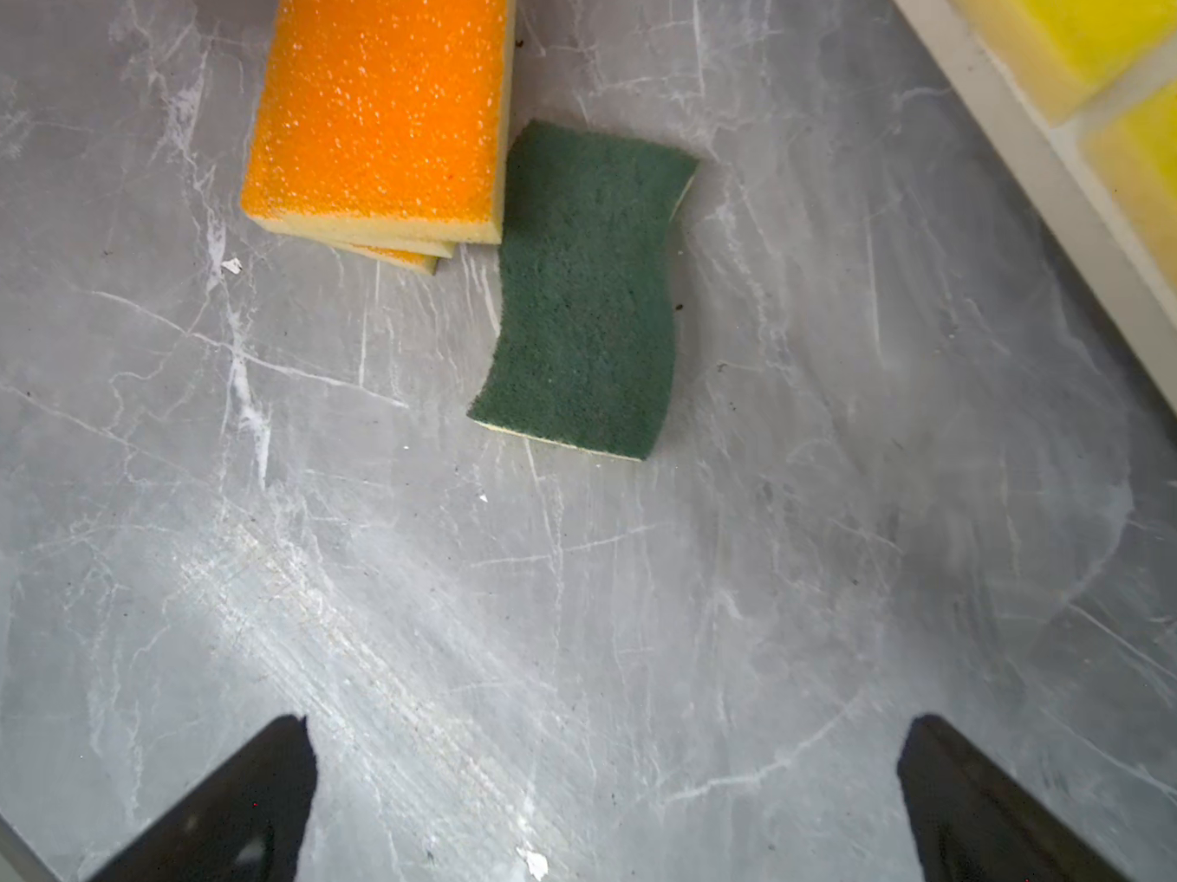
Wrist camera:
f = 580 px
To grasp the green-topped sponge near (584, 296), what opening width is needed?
Something like 0.065 meters.
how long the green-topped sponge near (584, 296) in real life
around 0.112 meters
